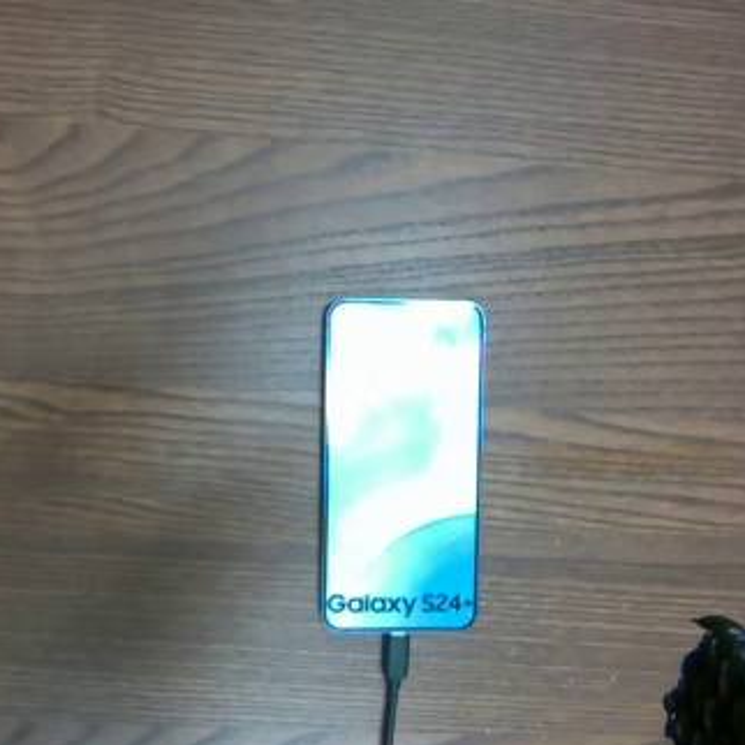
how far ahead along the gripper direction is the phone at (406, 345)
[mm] Around 263mm forward.
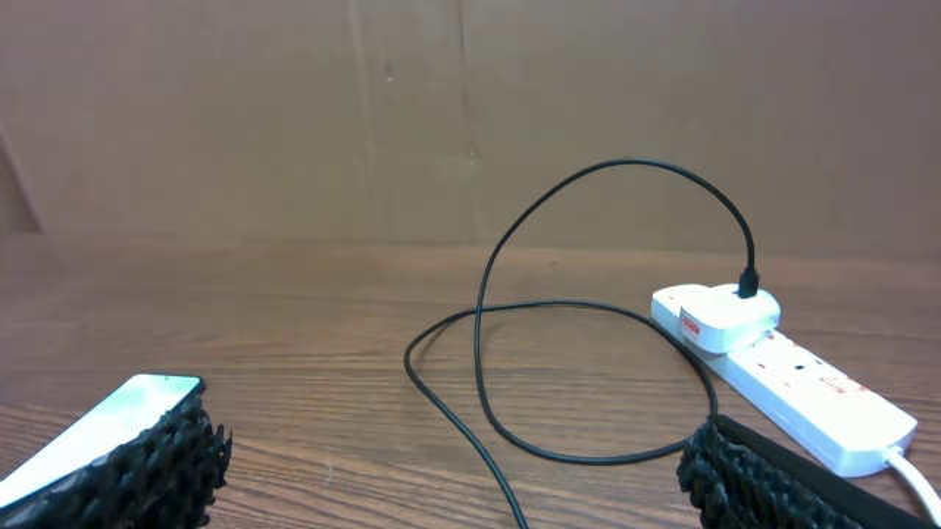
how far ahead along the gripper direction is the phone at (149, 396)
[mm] Around 242mm forward.
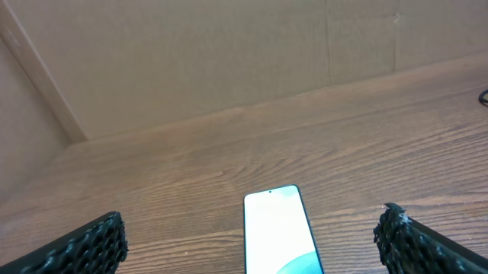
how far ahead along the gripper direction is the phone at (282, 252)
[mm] Around 104mm forward.
